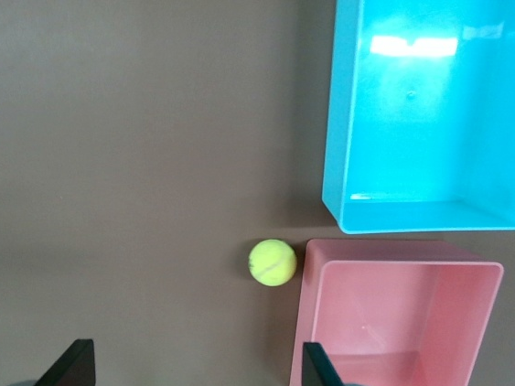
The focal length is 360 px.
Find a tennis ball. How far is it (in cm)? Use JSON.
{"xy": [272, 258], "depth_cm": 48.8}
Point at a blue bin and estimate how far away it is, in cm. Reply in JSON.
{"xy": [420, 141], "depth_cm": 49.0}
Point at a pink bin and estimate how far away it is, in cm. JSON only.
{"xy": [396, 310], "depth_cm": 57.3}
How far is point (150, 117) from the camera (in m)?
0.461
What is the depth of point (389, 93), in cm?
46.9
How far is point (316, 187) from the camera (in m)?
0.503
